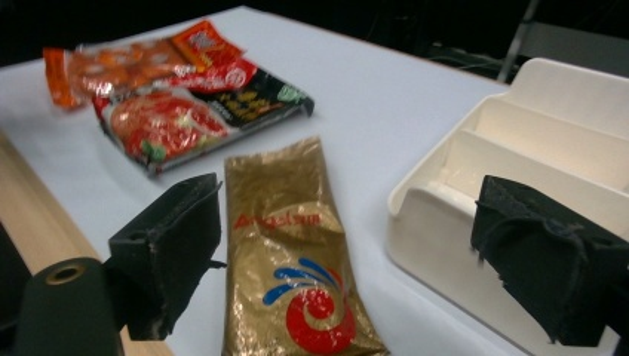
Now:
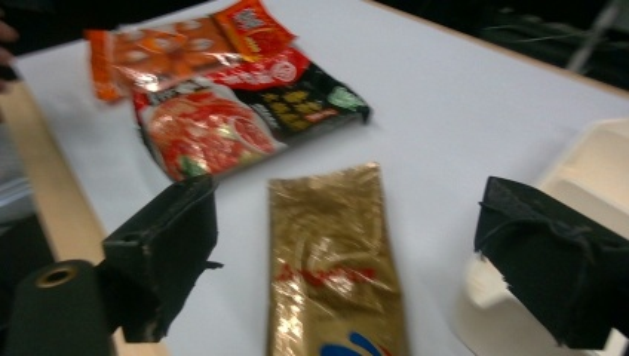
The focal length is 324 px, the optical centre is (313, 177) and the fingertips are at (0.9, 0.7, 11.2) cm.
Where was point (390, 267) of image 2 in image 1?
[332, 212]
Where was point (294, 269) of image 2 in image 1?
[249, 217]
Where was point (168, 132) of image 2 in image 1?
[129, 125]
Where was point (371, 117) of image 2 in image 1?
[313, 108]
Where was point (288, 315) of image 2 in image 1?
[245, 251]
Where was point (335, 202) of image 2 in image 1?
[283, 170]
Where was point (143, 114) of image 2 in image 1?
[104, 112]
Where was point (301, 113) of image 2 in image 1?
[252, 108]
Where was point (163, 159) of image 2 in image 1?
[125, 145]
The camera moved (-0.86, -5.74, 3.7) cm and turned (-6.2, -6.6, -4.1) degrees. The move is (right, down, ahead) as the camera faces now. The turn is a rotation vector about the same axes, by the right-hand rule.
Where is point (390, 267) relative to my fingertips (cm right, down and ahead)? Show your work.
Match in image 1: (332, 212)
Lens distortion: small
Corrected for the turn = (332, 212) rotated by (6.2, 6.6, 4.1) degrees = (368, 180)
Shift in y = 180 - 267 = -87 px
Pixels from centre = 180 - 177 = 3 px
Depth = (focal length * move down - pixels from centre * move ahead) / shift = (324 * (-5.74) - 3 * 3.7) / (-87) = (-1859.76 - 11.1) / (-87) = -1870.86 / (-87) = 21.5 cm
Right of the camera = (x - centre x) * depth / focal length = (390 - 313) * 21.5 / 324 = 5.1 cm
Down from the camera = (y - centre y) * depth / focal length = (267 - 177) * 21.5 / 324 = 6.0 cm
From the fingertips = (right, down, depth) - fingertips = (5.1, 6.0, 21.5) - (0.9, 0.7, 11.2) = (4.2, 5.3, 10.3) cm
If I closed now, would that point be between the fingertips? no
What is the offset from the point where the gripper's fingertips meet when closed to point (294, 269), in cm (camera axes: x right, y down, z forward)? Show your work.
Match in image 1: (249, 217)
Lens distortion: small
Corrected for the turn = (249, 217) rotated by (6.2, 6.6, 4.1) degrees = (286, 178)
Shift in y = 178 - 269 = -91 px
Pixels from centre = 178 - 177 = 1 px
Depth = (focal length * move down - pixels from centre * move ahead) / shift = (324 * (-5.74) - 1 * 3.7) / (-91) = (-1859.76 - 3.7) / (-91) = -1863.46 / (-91) = 20.5 cm
Right of the camera = (x - centre x) * depth / focal length = (294 - 313) * 20.5 / 324 = -1.2 cm
Down from the camera = (y - centre y) * depth / focal length = (269 - 177) * 20.5 / 324 = 5.8 cm
From the fingertips = (right, down, depth) - fingertips = (-1.2, 5.8, 20.5) - (0.9, 0.7, 11.2) = (-2.1, 5.1, 9.3) cm
If I closed now, would that point be between the fingertips? no
